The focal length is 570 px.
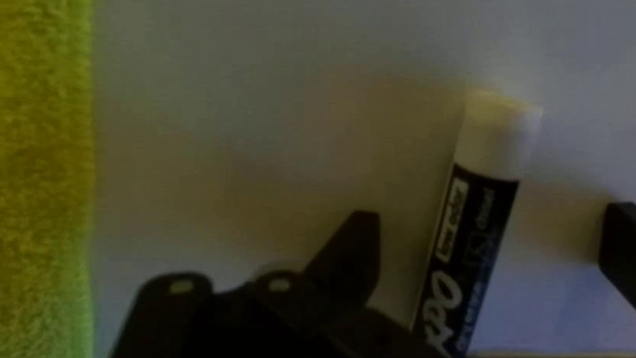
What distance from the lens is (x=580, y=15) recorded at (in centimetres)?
13.6

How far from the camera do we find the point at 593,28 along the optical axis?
0.14m

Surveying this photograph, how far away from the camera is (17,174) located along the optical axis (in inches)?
5.98

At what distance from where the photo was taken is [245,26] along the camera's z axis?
0.14 metres

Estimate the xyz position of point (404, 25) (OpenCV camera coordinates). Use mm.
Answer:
(22, -39, 139)

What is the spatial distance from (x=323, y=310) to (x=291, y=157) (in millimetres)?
53

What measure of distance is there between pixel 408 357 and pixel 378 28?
0.08 m

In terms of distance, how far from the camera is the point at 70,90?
0.477ft

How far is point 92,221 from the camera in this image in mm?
159

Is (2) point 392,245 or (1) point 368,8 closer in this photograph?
(1) point 368,8

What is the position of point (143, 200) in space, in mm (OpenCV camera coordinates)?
(-46, 5, 157)

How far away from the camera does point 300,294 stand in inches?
4.64

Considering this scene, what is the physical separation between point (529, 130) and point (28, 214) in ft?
0.42

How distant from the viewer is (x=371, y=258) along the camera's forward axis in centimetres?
15.0

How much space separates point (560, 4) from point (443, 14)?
0.03 meters

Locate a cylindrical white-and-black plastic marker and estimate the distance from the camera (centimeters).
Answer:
(476, 229), 14.0 centimeters

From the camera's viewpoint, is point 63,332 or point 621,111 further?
point 63,332

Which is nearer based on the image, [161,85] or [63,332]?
[161,85]
